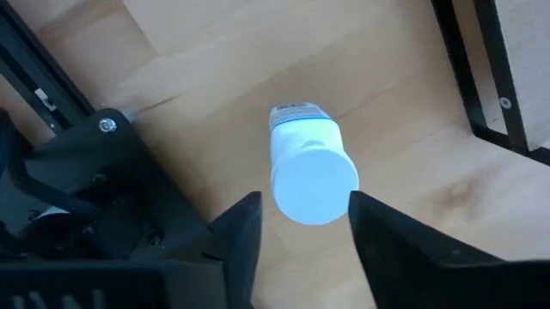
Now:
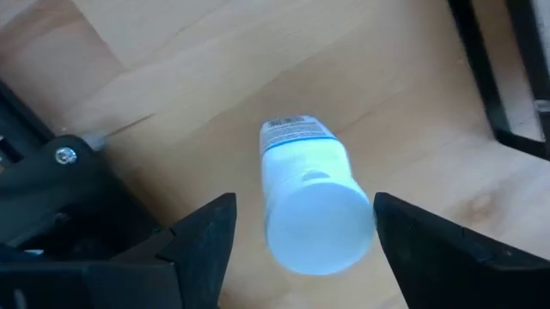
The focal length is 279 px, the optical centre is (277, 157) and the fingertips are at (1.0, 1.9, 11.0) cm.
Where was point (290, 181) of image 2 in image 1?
[290, 150]
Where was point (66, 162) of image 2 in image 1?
[108, 131]
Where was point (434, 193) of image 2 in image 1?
[418, 178]
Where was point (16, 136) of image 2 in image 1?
[67, 106]
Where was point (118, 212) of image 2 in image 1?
[146, 176]
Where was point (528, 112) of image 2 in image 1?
[499, 110]
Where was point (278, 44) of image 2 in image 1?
[286, 41]
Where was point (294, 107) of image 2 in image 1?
[297, 96]
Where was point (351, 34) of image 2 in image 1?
[349, 36]
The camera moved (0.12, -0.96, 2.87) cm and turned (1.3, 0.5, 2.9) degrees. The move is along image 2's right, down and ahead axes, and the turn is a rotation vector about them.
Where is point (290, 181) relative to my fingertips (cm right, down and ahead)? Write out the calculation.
In image 1: (290, 150)
Lens distortion: small
With the camera's turn undone = (290, 150) rotated by (-1.3, -0.5, -2.9) degrees = (287, 156)
Shift in y = 156 − 181 = -25 px
Pixels from centre = 156 − 157 = -1 px
Depth = (focal length × move down − pixels from centre × move ahead) / shift = (279 × (-0.96) − (-1) × 2.87) / (-25) = (-267.84 − (-2.87)) / (-25) = -264.97 / (-25) = 10.6 cm
Right of the camera = (x − centre x) × depth / focal length = (290 − 277) × 10.6 / 279 = 0.5 cm
Down from the camera = (y − centre y) × depth / focal length = (181 − 157) × 10.6 / 279 = 0.9 cm
From the fingertips = (right, down, depth) − fingertips = (0.5, 0.9, 10.6) − (1.0, 1.9, 11.0) = (-0.5, -1.0, -0.4) cm
Between the fingers? maybe
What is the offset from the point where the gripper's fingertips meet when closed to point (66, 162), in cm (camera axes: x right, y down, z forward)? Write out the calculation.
In image 1: (108, 131)
Lens distortion: small
With the camera's turn undone = (108, 131) rotated by (-1.3, -0.5, -2.9) degrees = (104, 146)
Shift in x = 104 − 66 = 38 px
Pixels from centre = 104 − 277 = -173 px
Depth = (focal length × move right − pixels from centre × move ahead) / shift = (279 × 0.12 − (-173) × 2.87) / 38 = (33.48 − (-496.51)) / 38 = 529.99 / 38 = 13.9 cm
Right of the camera ≈ -10.7 cm
Down from the camera ≈ 0.3 cm
From the fingertips = (right, down, depth) − fingertips = (-10.7, 0.3, 13.9) − (1.0, 1.9, 11.0) = (-11.7, -1.6, 2.9) cm
Between the fingers? no
